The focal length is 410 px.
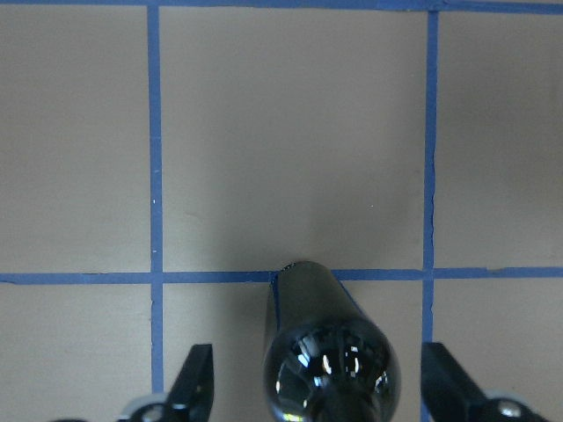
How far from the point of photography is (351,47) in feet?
1.177

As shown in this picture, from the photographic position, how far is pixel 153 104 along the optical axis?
353mm

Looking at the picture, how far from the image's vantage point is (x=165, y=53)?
0.351 m

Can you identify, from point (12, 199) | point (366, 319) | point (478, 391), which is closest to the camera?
point (478, 391)

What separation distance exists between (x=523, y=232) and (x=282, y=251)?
22.2 cm

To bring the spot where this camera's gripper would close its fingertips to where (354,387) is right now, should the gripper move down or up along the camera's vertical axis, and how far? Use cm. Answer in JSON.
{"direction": "down", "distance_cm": 1.9}

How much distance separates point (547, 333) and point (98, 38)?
48.3cm

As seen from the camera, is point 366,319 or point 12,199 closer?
point 366,319

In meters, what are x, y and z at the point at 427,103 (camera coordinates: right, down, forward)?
(0.127, -0.096, 0.364)

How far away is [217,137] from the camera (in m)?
0.356

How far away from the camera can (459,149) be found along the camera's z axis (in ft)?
1.203

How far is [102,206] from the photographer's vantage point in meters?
0.354

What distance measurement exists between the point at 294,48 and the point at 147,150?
15.6 cm

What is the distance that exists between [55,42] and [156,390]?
0.315m

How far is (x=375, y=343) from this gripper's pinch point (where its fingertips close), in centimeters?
4.9

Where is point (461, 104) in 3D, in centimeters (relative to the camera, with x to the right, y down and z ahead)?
(15.8, -9.5, 36.5)

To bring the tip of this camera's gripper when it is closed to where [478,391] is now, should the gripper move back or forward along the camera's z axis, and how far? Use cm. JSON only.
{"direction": "back", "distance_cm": 4.5}

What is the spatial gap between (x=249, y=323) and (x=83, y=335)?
0.146 metres

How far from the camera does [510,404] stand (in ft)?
0.349

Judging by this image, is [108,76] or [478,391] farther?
[108,76]

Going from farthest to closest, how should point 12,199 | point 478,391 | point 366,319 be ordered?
point 12,199 → point 366,319 → point 478,391

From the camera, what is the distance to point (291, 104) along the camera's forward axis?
14.10 inches

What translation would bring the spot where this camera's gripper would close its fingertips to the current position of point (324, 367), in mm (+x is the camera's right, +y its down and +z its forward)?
(6, 14, 26)

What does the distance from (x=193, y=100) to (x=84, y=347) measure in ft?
0.777

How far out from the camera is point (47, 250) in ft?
1.157

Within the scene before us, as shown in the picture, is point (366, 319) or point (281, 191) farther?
point (281, 191)

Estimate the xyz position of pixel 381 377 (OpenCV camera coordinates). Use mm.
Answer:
(45, 78, 190)
